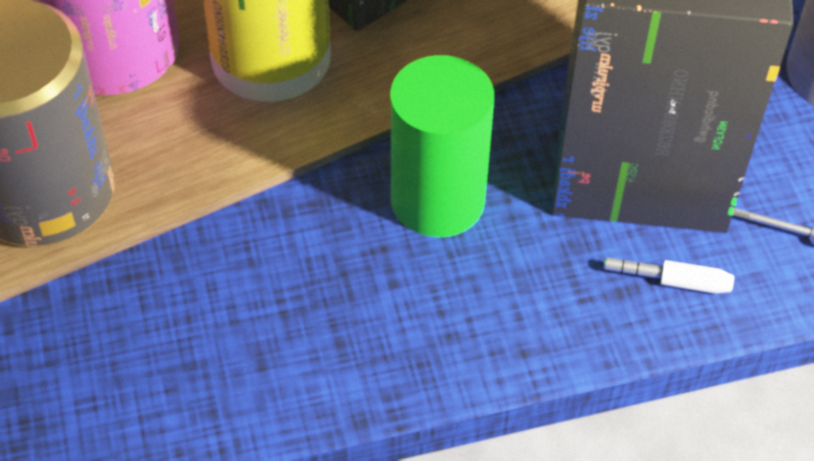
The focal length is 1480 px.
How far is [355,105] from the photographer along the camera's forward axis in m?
0.81

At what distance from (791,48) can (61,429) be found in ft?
1.47

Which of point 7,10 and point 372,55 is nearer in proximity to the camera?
point 7,10

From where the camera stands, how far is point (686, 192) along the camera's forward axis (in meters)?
0.75

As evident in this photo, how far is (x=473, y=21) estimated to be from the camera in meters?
0.85

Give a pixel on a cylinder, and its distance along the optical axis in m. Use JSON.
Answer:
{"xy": [440, 145], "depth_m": 0.709}

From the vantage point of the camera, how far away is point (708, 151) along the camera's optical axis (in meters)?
0.72

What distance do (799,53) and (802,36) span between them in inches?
0.46

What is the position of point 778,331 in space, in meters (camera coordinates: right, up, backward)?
(0.185, -0.050, -0.739)

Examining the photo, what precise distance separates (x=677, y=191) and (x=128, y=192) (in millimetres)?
284

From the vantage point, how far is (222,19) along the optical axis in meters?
0.77

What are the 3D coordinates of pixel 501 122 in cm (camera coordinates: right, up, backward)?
(5.2, 5.9, -81.6)

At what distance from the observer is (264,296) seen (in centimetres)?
74.8

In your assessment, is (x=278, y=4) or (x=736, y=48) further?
(x=278, y=4)

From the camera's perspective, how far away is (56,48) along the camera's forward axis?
27.07 inches

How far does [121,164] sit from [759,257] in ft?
1.11

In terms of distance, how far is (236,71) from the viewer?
800mm
